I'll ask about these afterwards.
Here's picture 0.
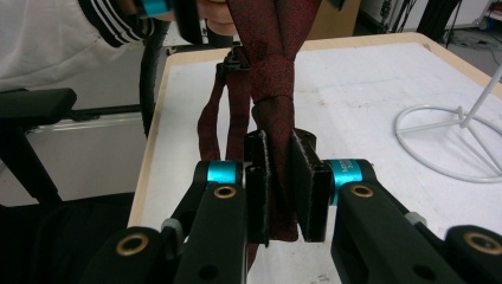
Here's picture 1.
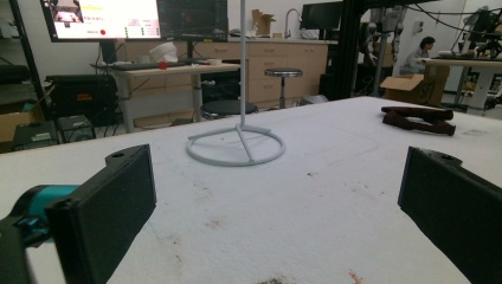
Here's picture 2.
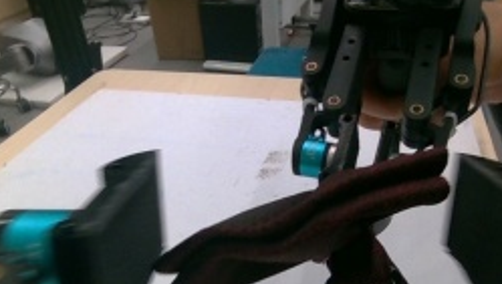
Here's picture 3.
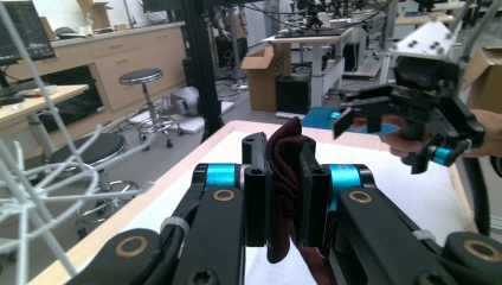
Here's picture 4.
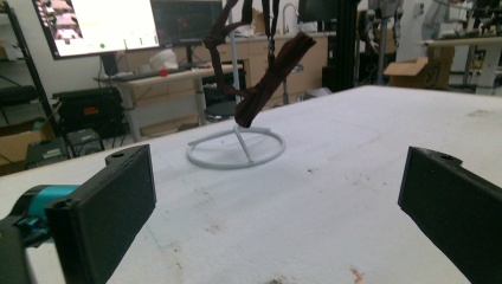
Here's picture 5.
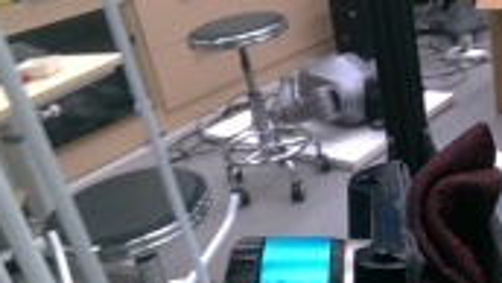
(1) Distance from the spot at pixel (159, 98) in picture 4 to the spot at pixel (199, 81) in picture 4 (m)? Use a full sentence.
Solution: The distance separating the spot at pixel (199, 81) in picture 4 and the spot at pixel (159, 98) in picture 4 is roughly 0.622 m.
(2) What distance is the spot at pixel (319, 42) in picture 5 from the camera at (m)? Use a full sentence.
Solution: The range from the camera to the spot at pixel (319, 42) in picture 5 is 3.595 m.
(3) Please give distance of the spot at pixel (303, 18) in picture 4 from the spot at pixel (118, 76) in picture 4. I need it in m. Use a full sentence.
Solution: The estimated distance from the spot at pixel (118, 76) in picture 4 to the spot at pixel (303, 18) in picture 4 is 2.804 m.
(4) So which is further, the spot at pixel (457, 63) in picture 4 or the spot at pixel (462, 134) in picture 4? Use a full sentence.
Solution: For the spot at pixel (457, 63) in picture 4 versus the spot at pixel (462, 134) in picture 4, the deeper object is the spot at pixel (457, 63) in picture 4.
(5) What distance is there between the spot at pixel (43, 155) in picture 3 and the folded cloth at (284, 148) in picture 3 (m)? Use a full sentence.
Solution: The distance of the spot at pixel (43, 155) in picture 3 from the folded cloth at (284, 148) in picture 3 is about 2.274 m.
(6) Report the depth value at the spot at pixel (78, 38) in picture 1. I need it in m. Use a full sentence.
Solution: The distance from the camera to the spot at pixel (78, 38) in picture 1 comes out to 1.375 m.
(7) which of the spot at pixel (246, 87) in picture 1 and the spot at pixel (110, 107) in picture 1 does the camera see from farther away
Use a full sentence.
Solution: In terms of distance to the camera, between the spot at pixel (246, 87) in picture 1 and the spot at pixel (110, 107) in picture 1 the larger belongs to the spot at pixel (246, 87) in picture 1.
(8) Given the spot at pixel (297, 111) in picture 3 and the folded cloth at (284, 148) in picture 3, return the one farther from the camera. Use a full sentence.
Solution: Of the spot at pixel (297, 111) in picture 3 and the folded cloth at (284, 148) in picture 3, the more distant from the viewpoint is the spot at pixel (297, 111) in picture 3.
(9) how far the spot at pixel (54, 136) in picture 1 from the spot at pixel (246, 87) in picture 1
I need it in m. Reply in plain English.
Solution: Straight-line distance, the spot at pixel (54, 136) in picture 1 to the spot at pixel (246, 87) in picture 1: 2.118 m.
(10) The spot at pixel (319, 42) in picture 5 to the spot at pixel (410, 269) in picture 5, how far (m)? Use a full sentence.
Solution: The actual distance between the spot at pixel (319, 42) in picture 5 and the spot at pixel (410, 269) in picture 5 is close to 3.584 m.
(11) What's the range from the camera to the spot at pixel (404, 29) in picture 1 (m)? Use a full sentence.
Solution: The camera sees the spot at pixel (404, 29) in picture 1 at a depth of 3.597 m.
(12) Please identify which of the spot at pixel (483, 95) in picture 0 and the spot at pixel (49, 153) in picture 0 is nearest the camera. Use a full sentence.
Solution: Between the spot at pixel (483, 95) in picture 0 and the spot at pixel (49, 153) in picture 0, the one more in the foreground is the spot at pixel (483, 95) in picture 0.
